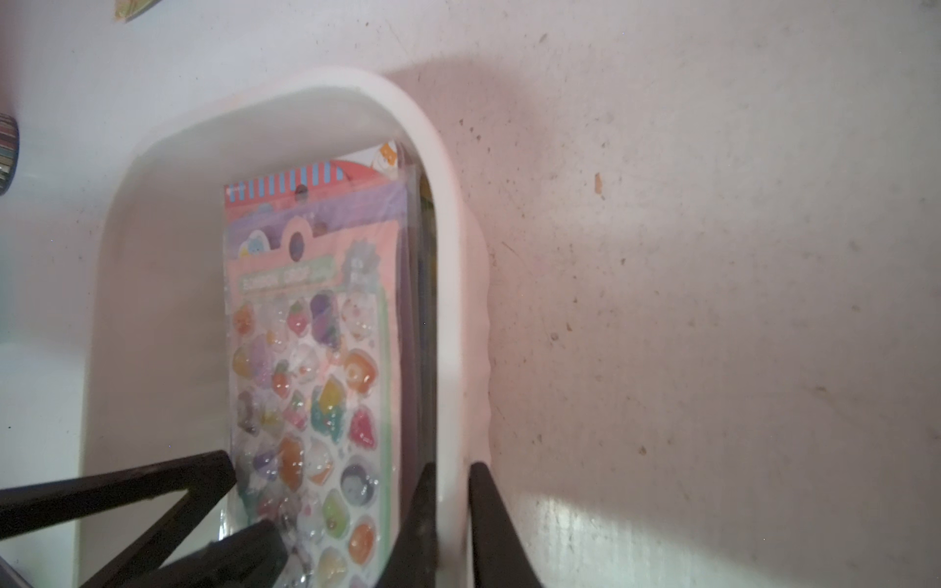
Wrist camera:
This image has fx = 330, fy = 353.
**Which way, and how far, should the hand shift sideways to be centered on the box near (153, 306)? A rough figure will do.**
140 millimeters left, roughly.

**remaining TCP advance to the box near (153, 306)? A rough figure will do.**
Around 68 millimeters forward.

